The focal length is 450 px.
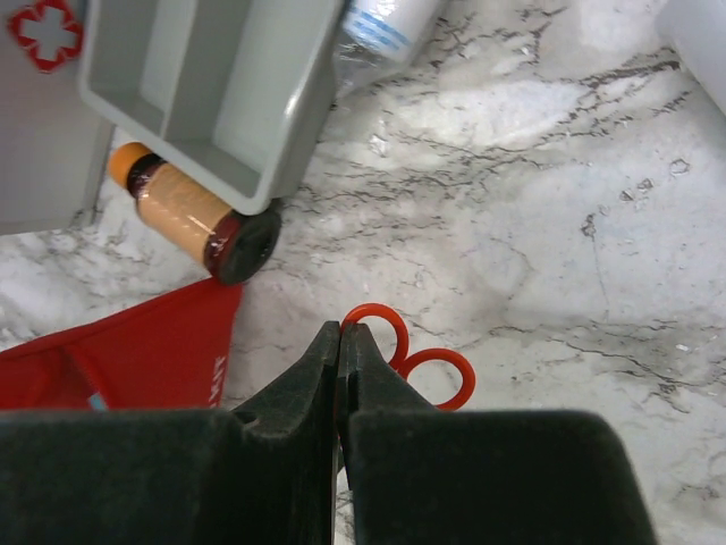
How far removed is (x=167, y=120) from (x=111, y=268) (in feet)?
0.50

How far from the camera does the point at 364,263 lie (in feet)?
0.75

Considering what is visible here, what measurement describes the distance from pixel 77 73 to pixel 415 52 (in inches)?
7.90

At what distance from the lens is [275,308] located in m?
0.26

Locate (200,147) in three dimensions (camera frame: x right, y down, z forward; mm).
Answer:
(-89, -68, 239)

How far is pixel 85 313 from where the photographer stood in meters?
0.35

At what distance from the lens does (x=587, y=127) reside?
6.73 inches

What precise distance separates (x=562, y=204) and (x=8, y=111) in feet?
0.92

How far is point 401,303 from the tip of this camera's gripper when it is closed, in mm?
78

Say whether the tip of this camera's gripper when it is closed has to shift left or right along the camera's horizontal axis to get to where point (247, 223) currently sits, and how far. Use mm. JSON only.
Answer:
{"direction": "left", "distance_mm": 50}

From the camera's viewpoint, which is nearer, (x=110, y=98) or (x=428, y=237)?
(x=428, y=237)

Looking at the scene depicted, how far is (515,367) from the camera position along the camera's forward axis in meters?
0.20

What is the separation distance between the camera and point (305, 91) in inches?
7.27

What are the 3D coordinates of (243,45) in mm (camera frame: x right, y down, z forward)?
(-64, -120, 232)

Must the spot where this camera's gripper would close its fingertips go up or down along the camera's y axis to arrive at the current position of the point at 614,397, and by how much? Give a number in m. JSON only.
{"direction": "down", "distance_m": 0.034}

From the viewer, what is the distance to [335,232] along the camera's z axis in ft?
0.76

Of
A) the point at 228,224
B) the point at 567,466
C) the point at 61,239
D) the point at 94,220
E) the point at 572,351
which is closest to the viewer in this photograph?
the point at 567,466

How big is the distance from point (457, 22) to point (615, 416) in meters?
0.18

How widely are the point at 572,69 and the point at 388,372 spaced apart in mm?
144

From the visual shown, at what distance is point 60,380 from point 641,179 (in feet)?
0.77

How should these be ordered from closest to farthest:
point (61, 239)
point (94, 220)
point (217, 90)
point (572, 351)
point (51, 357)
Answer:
point (51, 357), point (572, 351), point (217, 90), point (94, 220), point (61, 239)

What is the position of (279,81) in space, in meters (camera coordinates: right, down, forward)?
(-0.044, -0.099, 0.227)

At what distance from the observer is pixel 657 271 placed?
170 mm

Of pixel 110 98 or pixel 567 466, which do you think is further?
pixel 110 98

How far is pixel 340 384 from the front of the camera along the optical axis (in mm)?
92

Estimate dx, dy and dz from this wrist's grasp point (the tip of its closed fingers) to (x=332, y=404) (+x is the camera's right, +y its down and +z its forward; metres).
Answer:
(0.001, 0.006, -0.064)

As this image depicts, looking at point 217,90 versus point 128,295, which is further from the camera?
point 128,295
